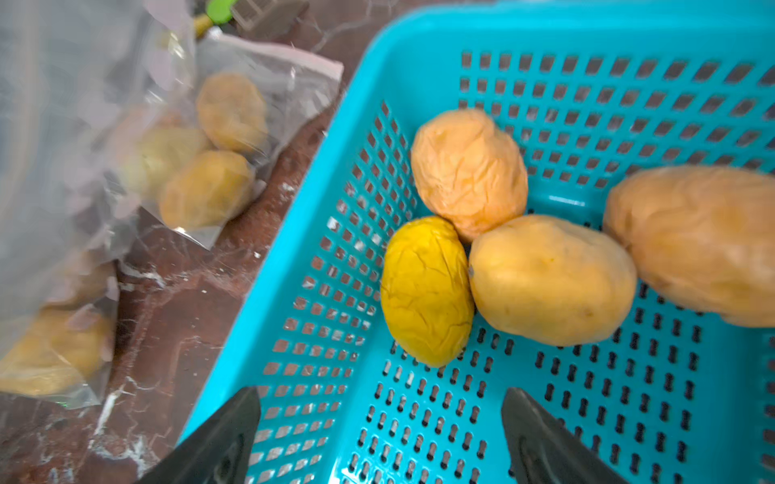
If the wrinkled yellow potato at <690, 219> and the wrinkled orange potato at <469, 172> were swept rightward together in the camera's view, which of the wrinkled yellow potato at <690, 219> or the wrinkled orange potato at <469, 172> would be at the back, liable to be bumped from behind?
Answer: The wrinkled orange potato.
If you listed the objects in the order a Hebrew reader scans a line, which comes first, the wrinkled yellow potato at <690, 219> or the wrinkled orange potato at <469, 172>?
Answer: The wrinkled yellow potato.
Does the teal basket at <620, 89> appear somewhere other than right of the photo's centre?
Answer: No.
